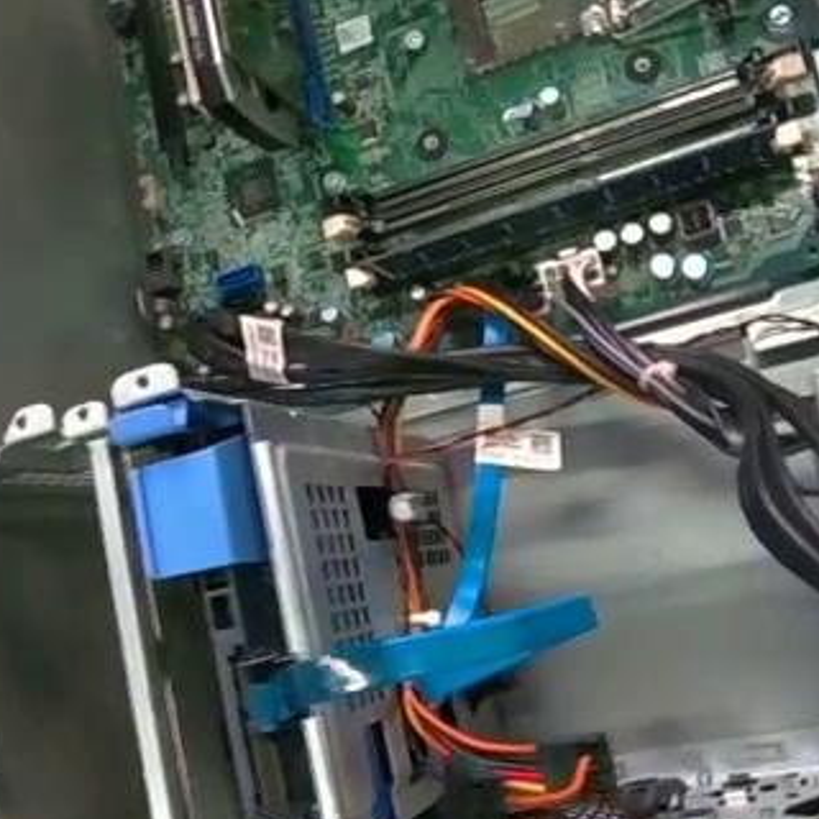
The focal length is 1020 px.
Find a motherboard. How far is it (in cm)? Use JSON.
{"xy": [431, 60], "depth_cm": 36.2}
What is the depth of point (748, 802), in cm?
29.2
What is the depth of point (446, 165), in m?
0.359
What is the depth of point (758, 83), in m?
0.307
